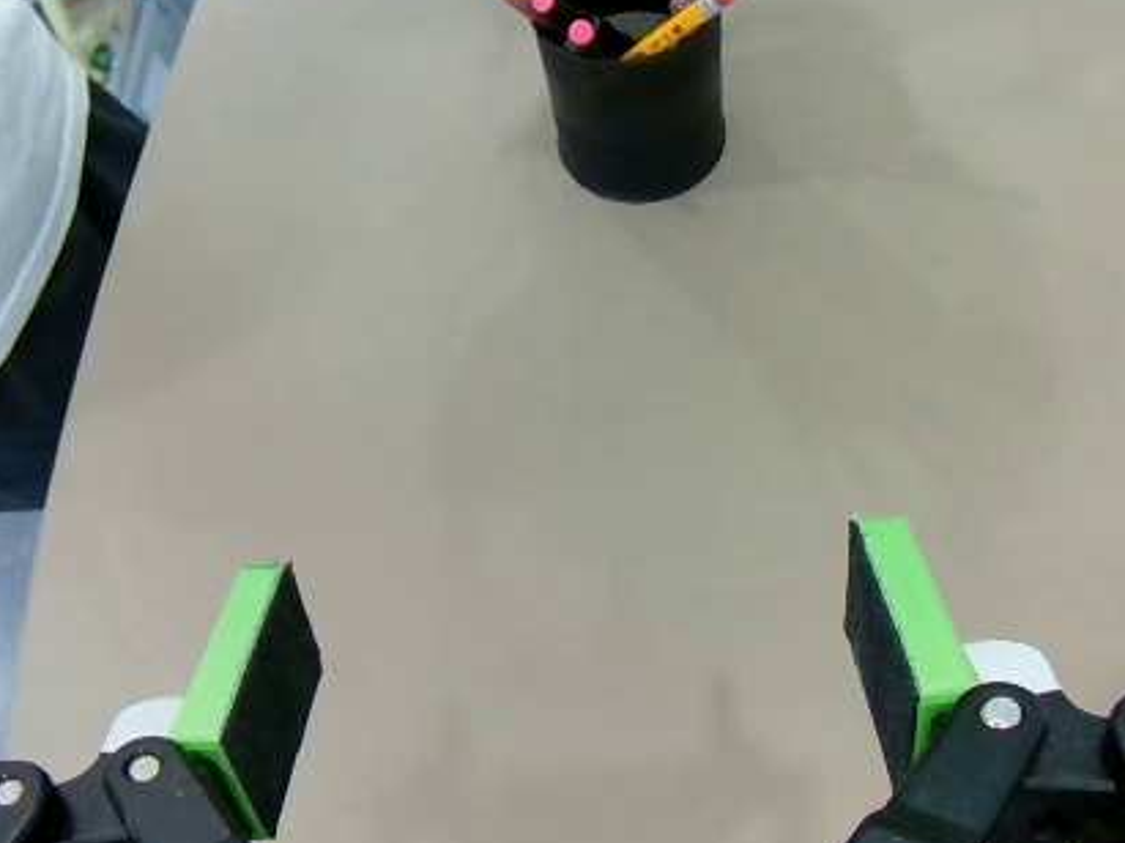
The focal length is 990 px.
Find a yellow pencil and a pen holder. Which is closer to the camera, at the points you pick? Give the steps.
Yellow pencil: at (707, 9), depth ~ 36.6 cm
Pen holder: at (641, 121), depth ~ 41.6 cm
Comparison: 36.6 < 41.6
Answer: yellow pencil
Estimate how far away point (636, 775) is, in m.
0.345
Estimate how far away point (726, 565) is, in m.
0.380
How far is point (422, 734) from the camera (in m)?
0.363
